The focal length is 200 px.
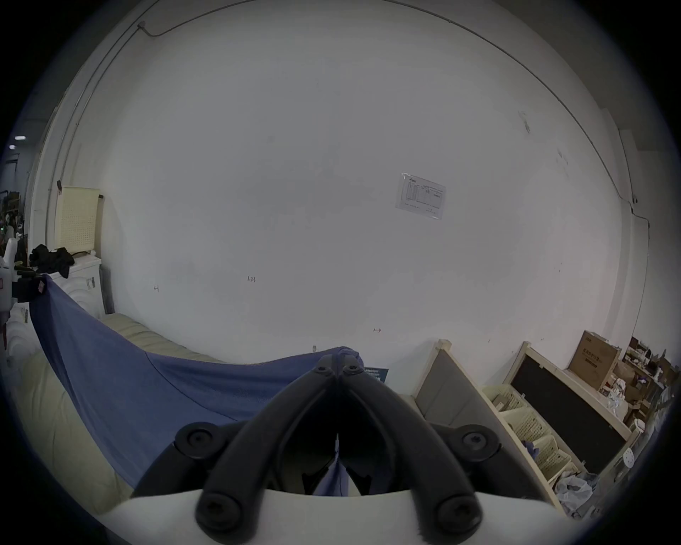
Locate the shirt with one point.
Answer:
(148, 387)

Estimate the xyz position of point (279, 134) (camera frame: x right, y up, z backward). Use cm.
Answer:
(-27.3, 61.4, -73.3)

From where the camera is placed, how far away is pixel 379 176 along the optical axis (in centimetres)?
78.0

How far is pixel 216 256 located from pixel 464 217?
118.6cm

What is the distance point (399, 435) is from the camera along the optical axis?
0.154 feet

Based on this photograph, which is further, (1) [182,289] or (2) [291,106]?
(1) [182,289]

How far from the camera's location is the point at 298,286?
86.2cm

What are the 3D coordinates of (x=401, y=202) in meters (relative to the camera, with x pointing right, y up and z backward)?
(0.261, 0.301, -0.803)

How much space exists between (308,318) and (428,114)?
44.78 inches

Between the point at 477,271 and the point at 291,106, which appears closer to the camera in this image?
the point at 291,106

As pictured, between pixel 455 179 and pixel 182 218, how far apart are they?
1.345 metres

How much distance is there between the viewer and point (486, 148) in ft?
2.407

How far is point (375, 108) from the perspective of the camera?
27.94 inches

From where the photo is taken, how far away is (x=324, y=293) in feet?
2.855

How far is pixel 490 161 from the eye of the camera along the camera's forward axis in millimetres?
750

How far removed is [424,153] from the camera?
2.482 feet

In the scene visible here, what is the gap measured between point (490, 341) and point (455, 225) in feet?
2.437
